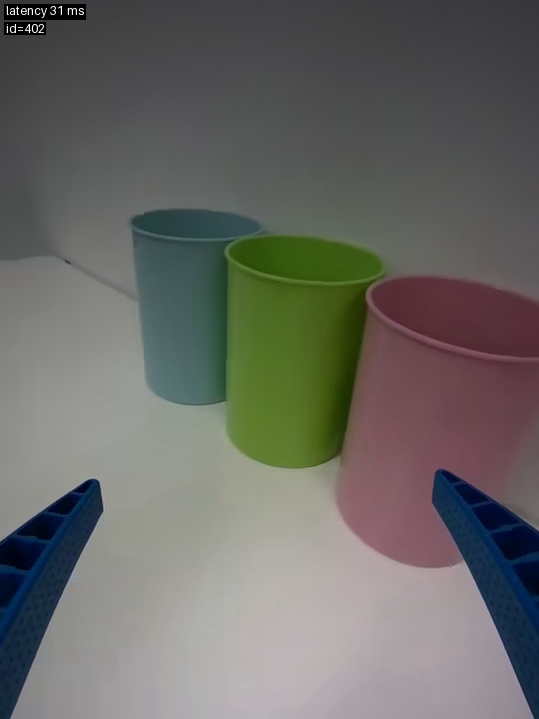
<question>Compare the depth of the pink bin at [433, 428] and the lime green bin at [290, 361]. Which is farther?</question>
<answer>lime green bin</answer>
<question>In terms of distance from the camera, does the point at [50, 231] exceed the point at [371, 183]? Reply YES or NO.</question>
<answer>YES.</answer>
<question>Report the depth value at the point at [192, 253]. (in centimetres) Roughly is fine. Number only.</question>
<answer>48</answer>
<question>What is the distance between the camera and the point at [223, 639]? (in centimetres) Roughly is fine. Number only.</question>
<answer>33</answer>
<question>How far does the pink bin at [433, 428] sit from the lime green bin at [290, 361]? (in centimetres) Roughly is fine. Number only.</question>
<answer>15</answer>
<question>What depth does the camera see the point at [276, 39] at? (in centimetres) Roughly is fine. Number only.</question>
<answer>48</answer>
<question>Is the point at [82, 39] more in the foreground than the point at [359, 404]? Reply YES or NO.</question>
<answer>NO.</answer>
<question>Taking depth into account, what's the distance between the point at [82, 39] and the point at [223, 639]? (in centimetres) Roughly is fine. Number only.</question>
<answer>86</answer>
